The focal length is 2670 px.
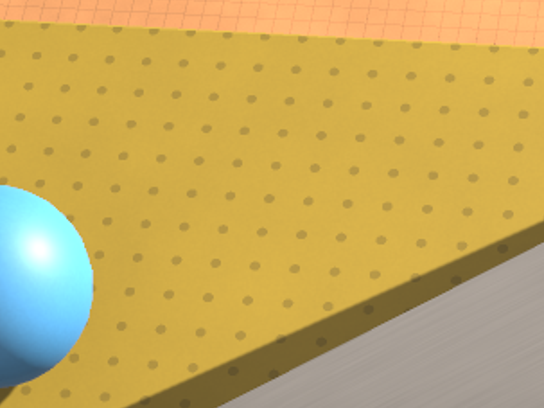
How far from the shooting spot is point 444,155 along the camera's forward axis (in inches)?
21.81

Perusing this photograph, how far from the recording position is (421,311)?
0.53 metres

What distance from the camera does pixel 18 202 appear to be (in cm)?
51.8

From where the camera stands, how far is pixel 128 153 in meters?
0.57
